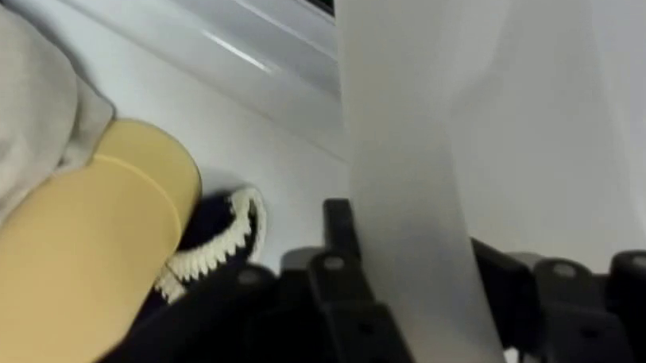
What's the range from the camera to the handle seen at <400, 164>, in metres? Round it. Approximately 0.15m.
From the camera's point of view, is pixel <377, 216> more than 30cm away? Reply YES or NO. NO.
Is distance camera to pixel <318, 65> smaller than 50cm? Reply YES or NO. YES.
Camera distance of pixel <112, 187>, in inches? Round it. Approximately 12in.
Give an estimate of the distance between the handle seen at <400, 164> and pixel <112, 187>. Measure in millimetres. Approximately 217mm.
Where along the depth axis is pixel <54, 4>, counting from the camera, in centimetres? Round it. Approximately 33cm.
